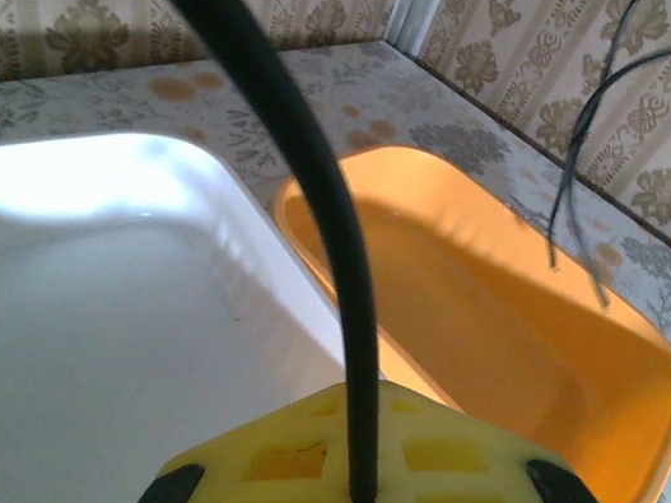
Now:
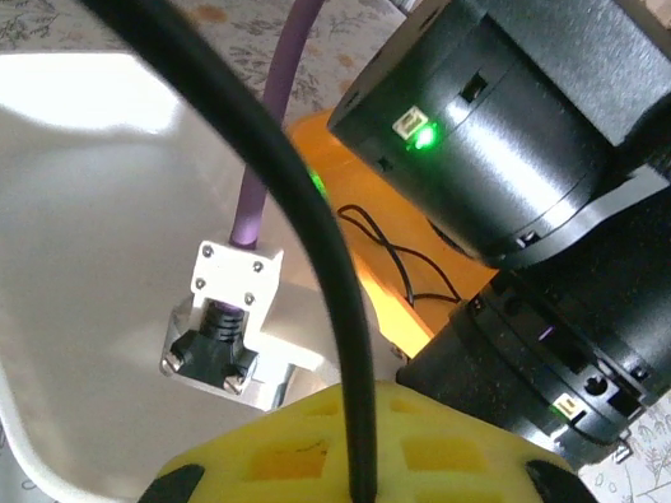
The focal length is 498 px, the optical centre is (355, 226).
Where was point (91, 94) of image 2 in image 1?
[65, 173]
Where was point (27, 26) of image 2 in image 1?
[14, 113]
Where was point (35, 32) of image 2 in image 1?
[22, 118]
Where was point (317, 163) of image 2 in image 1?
hidden
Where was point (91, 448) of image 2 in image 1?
out of view
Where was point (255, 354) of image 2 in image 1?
out of view
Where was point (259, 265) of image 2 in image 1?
moved
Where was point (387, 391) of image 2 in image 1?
on the gripper
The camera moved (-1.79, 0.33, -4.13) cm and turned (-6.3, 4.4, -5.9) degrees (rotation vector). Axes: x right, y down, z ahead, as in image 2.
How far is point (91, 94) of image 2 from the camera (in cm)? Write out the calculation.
Same point in image 1: (65, 173)
Lens distortion: small
Without the rotation = (65, 173) rotated by (6.3, -4.4, 5.9) degrees = (15, 79)
Parallax in x = 15 - 91 = -76 px
Pixels from centre = 15 - 355 = -340 px
Depth = (focal length * move right - pixels from centre * move ahead) / parallax = (498 * (-1.79) - (-340) * (-4.13)) / (-76) = (-891.42 - 1404.2) / (-76) = -2295.62 / (-76) = 30.2 cm
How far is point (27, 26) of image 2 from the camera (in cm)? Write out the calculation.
Same point in image 1: (14, 113)
Lens distortion: small
Without the rotation = (14, 113) rotated by (6.3, -4.4, 5.9) degrees = (-42, 5)
Parallax in x = -42 - 27 = -69 px
Pixels from centre = -42 - 355 = -397 px
Depth = (focal length * move right - pixels from centre * move ahead) / parallax = (498 * (-1.79) - (-397) * (-4.13)) / (-69) = (-891.42 - 1639.61) / (-69) = -2531.03 / (-69) = 36.7 cm
